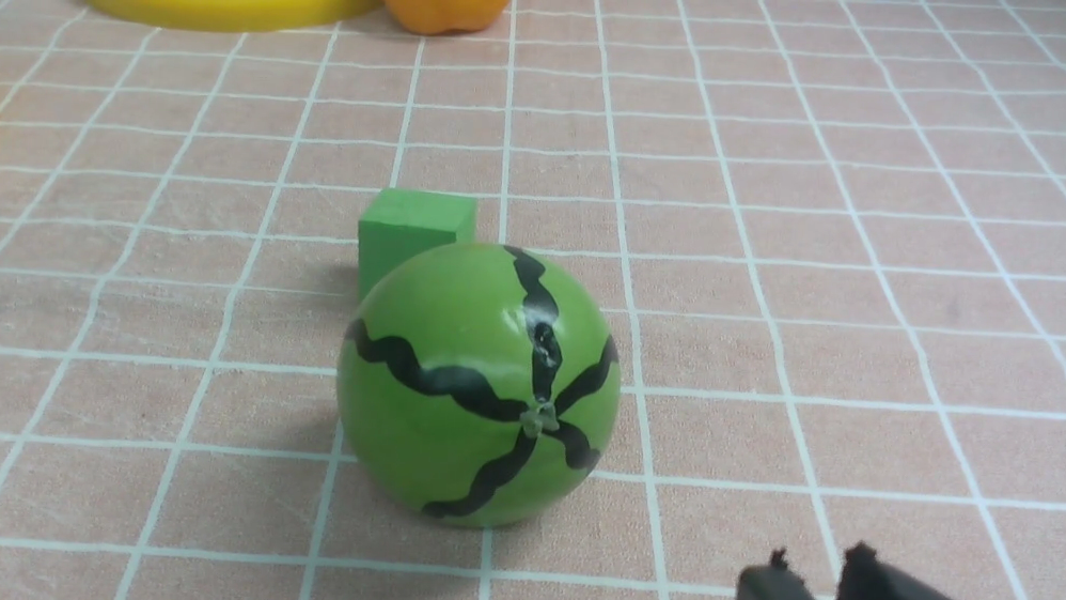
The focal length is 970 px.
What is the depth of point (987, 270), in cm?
32.5
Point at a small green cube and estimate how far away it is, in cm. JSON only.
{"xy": [416, 220], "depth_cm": 27.6}
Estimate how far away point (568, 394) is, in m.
0.204
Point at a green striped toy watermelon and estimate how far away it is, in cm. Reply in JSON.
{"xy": [477, 362], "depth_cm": 20.1}
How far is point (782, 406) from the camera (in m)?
0.278
